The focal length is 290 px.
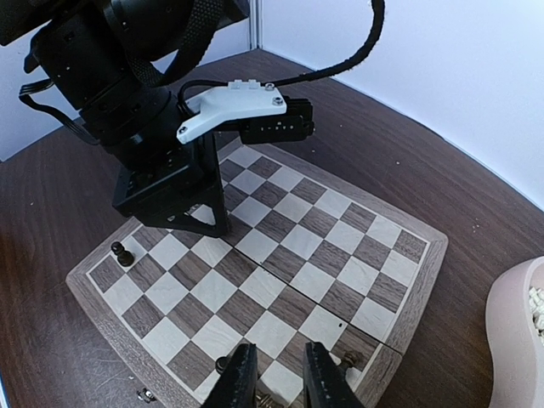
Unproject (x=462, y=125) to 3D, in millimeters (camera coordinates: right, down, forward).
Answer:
(326, -133, 420)

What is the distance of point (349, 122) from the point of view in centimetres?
45.1

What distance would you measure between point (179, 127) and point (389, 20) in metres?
0.463

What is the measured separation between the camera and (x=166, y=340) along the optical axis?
0.664 feet

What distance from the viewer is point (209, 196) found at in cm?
19.1

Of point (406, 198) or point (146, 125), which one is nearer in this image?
point (146, 125)

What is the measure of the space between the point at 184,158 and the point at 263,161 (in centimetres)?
18.7

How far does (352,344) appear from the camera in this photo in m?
0.202

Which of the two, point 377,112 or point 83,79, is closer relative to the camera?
point 83,79

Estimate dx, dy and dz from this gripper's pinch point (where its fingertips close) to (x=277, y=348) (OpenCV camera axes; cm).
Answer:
(-0.1, 5.8, 11.0)

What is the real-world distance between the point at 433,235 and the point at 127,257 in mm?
307

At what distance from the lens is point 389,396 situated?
19.1 centimetres

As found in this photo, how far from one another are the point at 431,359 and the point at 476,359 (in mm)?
53

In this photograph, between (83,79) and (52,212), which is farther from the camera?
(52,212)

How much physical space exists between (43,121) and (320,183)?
58.6 centimetres

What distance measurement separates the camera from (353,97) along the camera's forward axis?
51.1cm

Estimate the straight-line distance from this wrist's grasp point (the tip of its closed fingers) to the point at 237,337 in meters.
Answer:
0.131

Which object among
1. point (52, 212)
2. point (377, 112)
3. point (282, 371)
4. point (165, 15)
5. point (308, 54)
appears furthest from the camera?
point (308, 54)

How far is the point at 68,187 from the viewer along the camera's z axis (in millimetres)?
347

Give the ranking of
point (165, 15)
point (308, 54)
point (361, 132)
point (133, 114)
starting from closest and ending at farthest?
point (165, 15), point (133, 114), point (361, 132), point (308, 54)

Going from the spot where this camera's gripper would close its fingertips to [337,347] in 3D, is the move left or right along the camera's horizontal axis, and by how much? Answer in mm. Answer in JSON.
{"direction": "right", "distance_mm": 45}

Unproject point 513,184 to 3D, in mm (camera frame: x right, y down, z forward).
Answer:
(413, -30, 383)

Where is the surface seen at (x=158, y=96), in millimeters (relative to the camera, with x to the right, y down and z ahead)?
(-71, -63, 156)

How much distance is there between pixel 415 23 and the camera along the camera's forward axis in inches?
15.44

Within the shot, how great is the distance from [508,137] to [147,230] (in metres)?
0.537

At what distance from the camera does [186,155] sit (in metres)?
0.162

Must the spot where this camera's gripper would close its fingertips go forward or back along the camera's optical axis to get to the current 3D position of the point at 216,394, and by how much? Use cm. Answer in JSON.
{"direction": "back", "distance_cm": 3.1}
